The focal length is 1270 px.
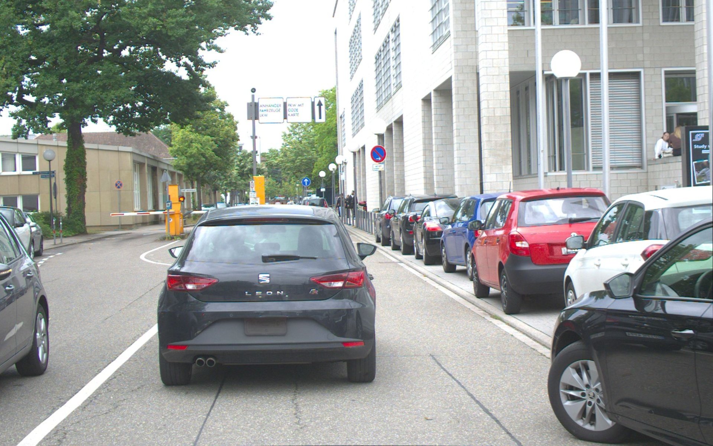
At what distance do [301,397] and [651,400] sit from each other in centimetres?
328

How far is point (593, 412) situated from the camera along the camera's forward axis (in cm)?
775

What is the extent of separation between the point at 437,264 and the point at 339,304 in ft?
55.0

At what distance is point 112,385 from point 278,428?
2.29m

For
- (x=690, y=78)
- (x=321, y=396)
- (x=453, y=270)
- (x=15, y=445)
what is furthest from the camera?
(x=690, y=78)

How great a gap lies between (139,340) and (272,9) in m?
50.8

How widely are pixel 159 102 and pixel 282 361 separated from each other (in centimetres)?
5791

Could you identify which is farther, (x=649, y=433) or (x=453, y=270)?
(x=453, y=270)

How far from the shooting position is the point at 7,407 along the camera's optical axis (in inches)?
356

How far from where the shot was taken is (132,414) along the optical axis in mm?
8738

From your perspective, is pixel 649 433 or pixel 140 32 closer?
pixel 649 433

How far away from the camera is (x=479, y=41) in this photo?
36595 millimetres

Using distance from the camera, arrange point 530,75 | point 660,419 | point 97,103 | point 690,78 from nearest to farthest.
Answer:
point 660,419
point 530,75
point 690,78
point 97,103

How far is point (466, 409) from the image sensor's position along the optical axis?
889cm

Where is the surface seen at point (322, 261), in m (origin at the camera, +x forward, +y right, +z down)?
(9.37, -0.24, 0.31)

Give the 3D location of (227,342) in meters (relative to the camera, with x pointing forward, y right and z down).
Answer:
(9.10, -0.90, 0.88)

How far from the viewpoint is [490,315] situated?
1576cm

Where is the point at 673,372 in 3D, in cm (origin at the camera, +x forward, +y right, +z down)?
(667, 167, 80)

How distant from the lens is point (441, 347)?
41.1 ft

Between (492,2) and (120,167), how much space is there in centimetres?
5079

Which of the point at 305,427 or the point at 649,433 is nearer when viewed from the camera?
the point at 649,433

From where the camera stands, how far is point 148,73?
62.3 metres

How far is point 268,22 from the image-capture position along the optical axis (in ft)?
204
